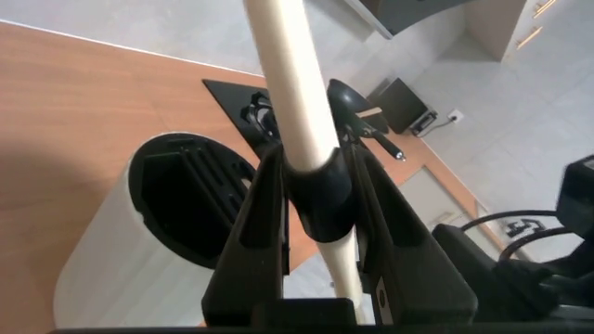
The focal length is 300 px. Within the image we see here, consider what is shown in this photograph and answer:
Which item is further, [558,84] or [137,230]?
[558,84]

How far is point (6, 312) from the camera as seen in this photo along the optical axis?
27.7 centimetres

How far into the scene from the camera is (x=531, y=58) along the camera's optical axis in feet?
5.664

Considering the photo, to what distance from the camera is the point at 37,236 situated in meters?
0.331

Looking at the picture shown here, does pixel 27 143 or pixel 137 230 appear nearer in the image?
pixel 137 230

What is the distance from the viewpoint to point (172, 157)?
26.4 cm

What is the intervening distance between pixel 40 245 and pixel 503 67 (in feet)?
7.341

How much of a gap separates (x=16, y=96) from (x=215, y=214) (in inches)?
15.43

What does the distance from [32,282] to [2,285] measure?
0.070 feet

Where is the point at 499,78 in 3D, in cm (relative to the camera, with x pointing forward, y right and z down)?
(181.4, 124.3, -55.7)

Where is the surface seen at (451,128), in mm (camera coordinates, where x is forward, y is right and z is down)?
(1972, 1024, -272)

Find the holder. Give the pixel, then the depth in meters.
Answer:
(102, 269), 0.233 meters

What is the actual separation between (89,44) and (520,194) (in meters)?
2.238

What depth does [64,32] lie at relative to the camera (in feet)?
1.864

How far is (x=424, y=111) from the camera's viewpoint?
1.713 metres

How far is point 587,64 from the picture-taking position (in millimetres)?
1620

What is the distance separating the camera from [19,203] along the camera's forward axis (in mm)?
339

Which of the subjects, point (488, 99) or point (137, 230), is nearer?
point (137, 230)
